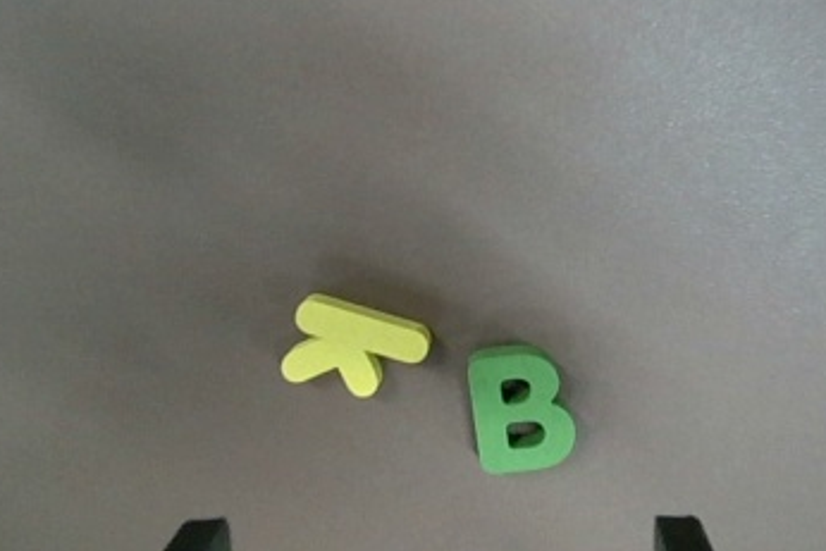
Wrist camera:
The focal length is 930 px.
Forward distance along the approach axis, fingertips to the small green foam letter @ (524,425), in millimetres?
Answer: approximately 73 millimetres
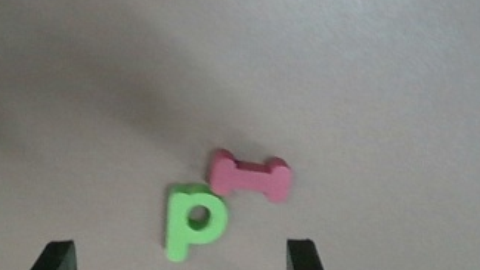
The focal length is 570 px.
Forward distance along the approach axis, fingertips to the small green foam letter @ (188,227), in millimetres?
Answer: approximately 70 millimetres
